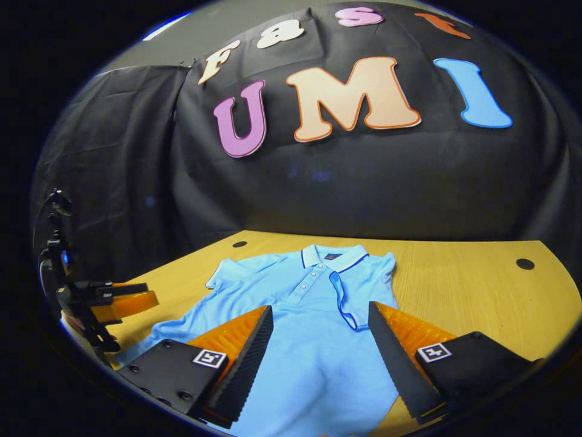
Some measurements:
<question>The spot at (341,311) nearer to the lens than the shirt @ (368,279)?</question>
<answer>yes</answer>
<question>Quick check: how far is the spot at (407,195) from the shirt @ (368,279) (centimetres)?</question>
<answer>roughly 27.7 cm</answer>
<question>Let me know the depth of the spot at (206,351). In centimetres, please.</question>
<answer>Maybe 6.7 cm.</answer>
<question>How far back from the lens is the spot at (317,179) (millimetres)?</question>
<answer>562 mm, roughly.</answer>
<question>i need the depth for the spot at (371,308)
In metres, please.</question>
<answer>Somewhere near 0.129 m.</answer>
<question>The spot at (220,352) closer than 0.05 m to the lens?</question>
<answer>no</answer>
